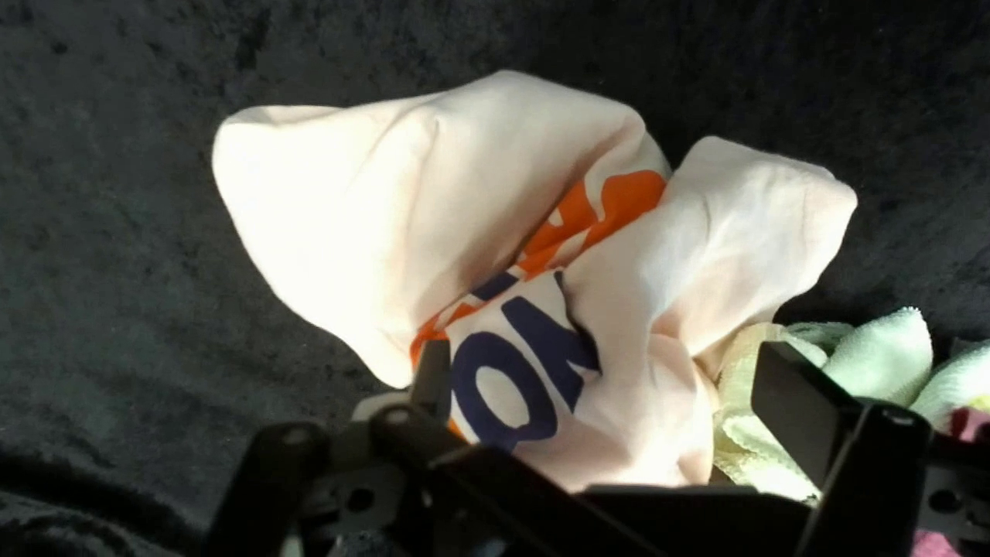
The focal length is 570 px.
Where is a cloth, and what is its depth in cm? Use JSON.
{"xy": [472, 215], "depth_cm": 18.0}
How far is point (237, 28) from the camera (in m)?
0.192
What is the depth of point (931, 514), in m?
0.108
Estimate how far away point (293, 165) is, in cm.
18.7
